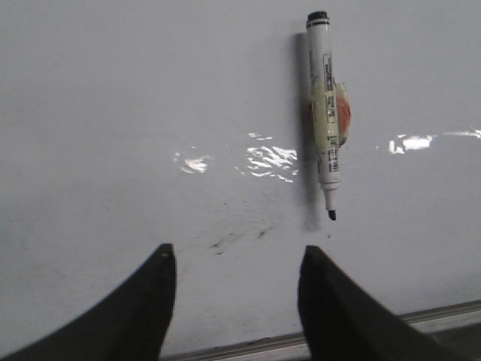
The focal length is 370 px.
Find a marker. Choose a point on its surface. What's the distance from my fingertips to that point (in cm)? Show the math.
Where the fingertips would meet: at (239, 270), depth ≈ 11.6 cm
Marker: at (323, 86), depth ≈ 24.1 cm
Forward = object depth − fingertip depth = 24.1 − 11.6 = 12.5 cm
Right of the fingertips ≈ 5.4 cm
Down from the fingertips ≈ -8.4 cm
Straight-line distance = √(forward² + right² + down²) = √(12.5² + 5.4² + (-8.4)²) = 16.0 cm
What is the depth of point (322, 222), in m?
0.269
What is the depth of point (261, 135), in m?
0.255
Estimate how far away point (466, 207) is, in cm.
29.5
